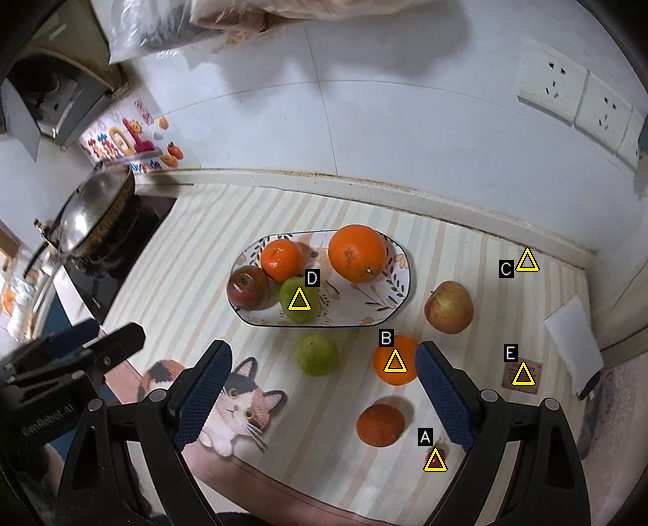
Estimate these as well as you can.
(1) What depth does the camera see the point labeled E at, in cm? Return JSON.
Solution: {"estimate_cm": 25.4}
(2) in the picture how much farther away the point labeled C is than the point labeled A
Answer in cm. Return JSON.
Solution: {"estimate_cm": 11.5}
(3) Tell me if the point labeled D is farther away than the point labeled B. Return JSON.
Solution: {"estimate": true}
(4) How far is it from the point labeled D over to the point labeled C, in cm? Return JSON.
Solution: {"estimate_cm": 39.6}
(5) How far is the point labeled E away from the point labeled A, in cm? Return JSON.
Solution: {"estimate_cm": 17.7}
